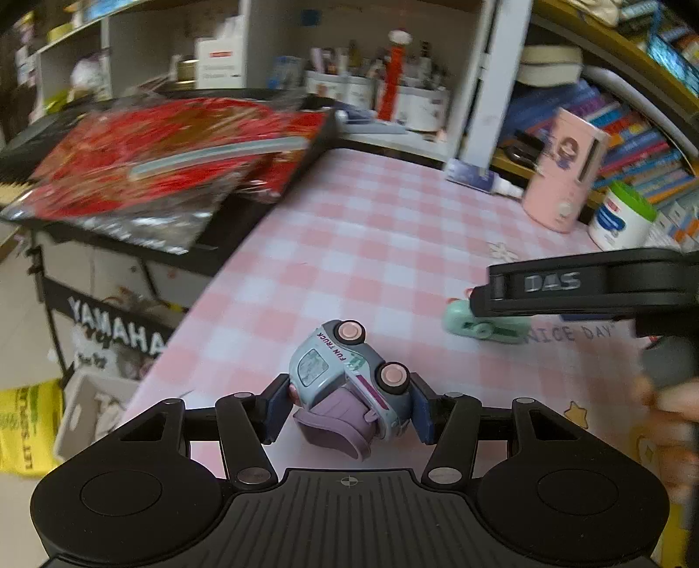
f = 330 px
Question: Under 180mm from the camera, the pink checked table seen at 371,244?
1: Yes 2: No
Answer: 2

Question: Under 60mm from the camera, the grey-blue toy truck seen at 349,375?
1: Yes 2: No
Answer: 2

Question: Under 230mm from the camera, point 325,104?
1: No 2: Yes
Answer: 1

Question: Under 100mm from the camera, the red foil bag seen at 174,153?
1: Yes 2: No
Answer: 2

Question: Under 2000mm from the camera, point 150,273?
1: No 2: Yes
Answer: 2

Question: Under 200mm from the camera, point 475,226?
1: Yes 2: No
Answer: 2

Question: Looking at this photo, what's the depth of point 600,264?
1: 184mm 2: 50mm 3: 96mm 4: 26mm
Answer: 3

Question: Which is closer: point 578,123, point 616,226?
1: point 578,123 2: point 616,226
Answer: 1

